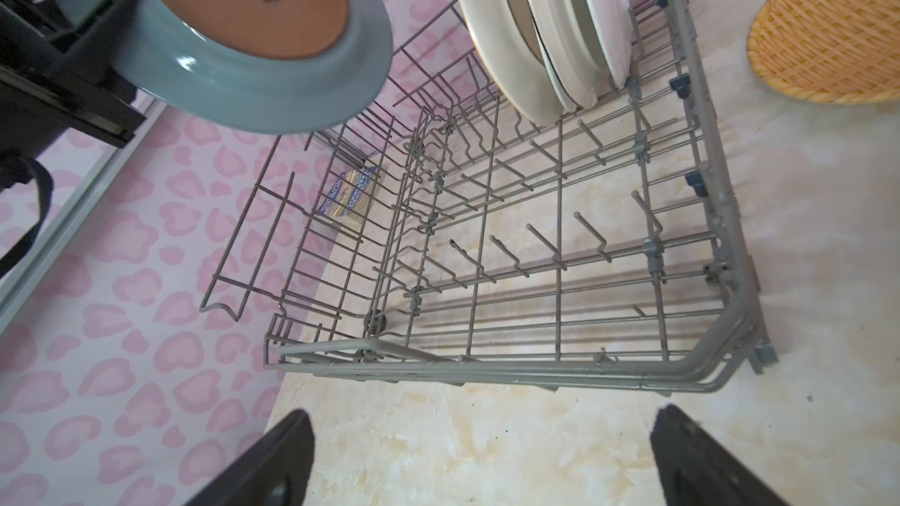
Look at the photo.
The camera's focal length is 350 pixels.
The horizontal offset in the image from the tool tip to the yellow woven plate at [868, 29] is 318 mm to the right.
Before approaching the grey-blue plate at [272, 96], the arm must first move 147 mm to the left and 55 mm up.
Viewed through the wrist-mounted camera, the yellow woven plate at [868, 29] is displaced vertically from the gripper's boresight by 97 mm up.
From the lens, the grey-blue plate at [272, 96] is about 253 mm away.
